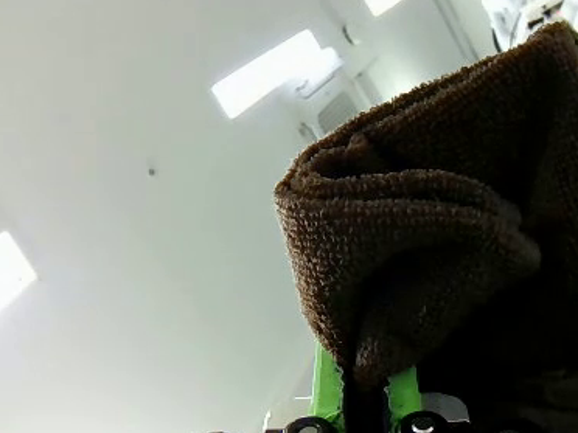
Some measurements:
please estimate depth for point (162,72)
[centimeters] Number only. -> 231.3
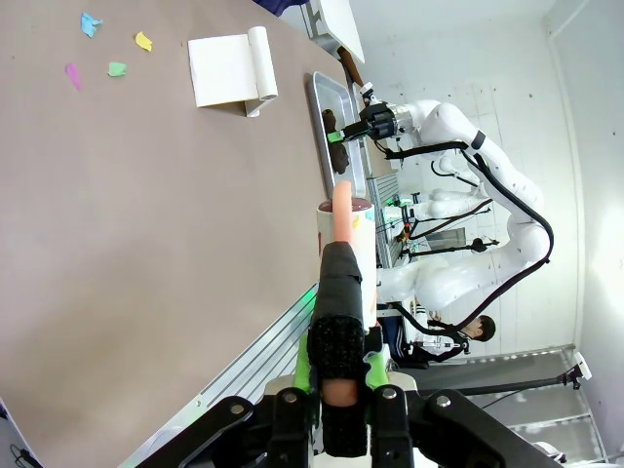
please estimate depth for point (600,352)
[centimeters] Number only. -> 270.8
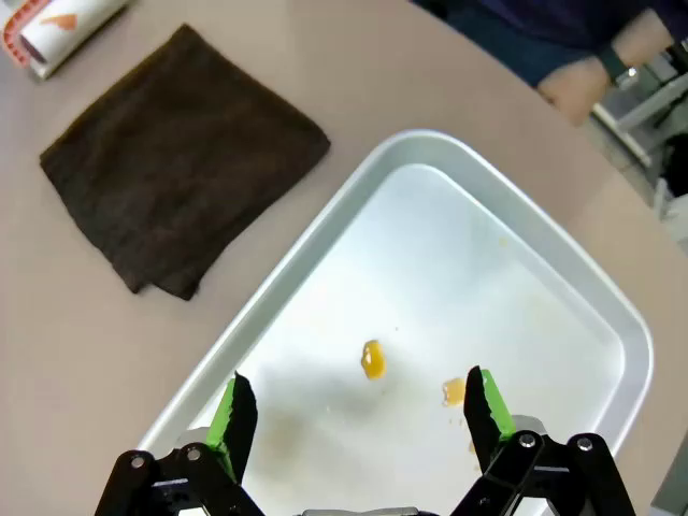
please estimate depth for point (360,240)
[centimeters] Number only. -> 26.0
